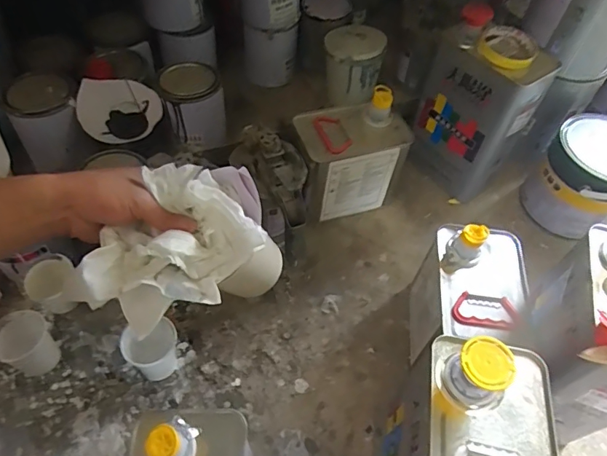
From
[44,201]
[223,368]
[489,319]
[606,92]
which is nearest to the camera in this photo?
[44,201]

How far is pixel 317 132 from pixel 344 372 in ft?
1.180

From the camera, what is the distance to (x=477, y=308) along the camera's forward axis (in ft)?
1.885

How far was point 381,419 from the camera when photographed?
0.631 meters

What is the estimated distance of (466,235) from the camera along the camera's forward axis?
0.591 meters

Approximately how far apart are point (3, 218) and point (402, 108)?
72.0cm

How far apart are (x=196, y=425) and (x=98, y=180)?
256mm

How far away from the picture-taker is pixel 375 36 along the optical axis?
0.838 meters

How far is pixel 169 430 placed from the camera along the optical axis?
0.426 metres

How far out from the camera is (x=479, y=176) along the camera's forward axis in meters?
0.822

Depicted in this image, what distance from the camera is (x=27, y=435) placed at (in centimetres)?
59.4

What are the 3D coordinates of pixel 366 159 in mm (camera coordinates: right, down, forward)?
(98, -107, 724)

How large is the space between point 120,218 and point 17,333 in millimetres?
315

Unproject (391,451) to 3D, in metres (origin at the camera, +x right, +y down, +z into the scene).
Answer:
(0.115, 0.290, 0.607)

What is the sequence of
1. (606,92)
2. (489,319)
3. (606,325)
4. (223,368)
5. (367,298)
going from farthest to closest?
1. (606,92)
2. (367,298)
3. (223,368)
4. (489,319)
5. (606,325)

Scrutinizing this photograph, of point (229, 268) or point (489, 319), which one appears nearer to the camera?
point (229, 268)

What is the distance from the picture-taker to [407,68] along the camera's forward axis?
0.921 metres

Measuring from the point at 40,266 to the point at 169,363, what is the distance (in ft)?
0.740

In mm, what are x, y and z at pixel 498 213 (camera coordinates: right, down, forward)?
(358, -26, 855)

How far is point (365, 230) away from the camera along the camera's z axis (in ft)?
2.684

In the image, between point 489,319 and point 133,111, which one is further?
point 133,111

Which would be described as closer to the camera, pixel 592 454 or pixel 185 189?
pixel 185 189

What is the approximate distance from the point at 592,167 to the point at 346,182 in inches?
15.21
